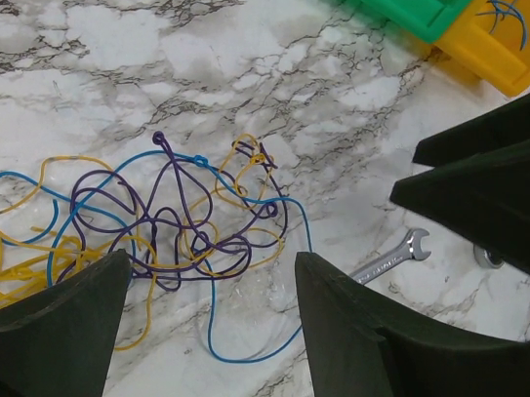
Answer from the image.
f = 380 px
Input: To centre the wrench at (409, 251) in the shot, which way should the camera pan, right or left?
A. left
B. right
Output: B. right
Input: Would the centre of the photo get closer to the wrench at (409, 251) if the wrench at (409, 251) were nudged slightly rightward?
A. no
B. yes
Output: A. no
